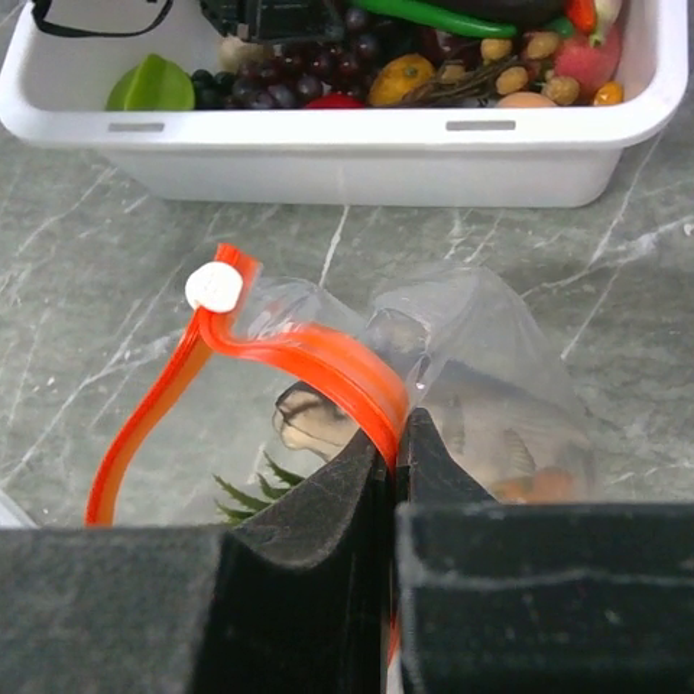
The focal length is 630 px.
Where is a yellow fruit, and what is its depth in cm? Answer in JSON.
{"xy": [407, 73], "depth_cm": 45.3}
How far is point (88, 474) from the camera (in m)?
0.473
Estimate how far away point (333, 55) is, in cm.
46.5
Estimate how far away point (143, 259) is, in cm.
52.0
